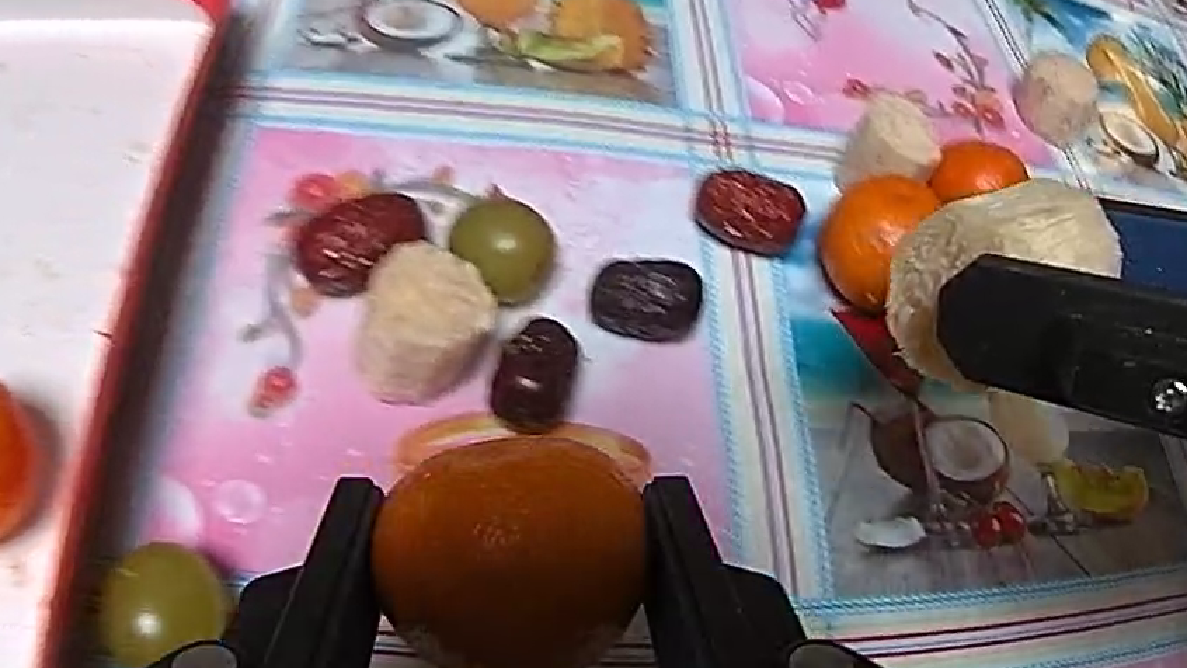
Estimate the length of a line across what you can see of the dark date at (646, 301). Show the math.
Physical size ≈ 2.7 cm
Edge pixels: (589, 301), (702, 301)
Apparent size = 702 - 589 = 113 px
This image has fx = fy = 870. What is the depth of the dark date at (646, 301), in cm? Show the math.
Distance = focal length * physical size / apparent size = 870 * 2.7 / 113 = 20.8 cm
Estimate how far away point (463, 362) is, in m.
0.183
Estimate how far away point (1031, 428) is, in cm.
20.1
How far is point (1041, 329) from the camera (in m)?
0.104
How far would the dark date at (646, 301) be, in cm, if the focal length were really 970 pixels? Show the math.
Distance = focal length * physical size / apparent size = 970 * 2.7 / 113 = 23.2 cm
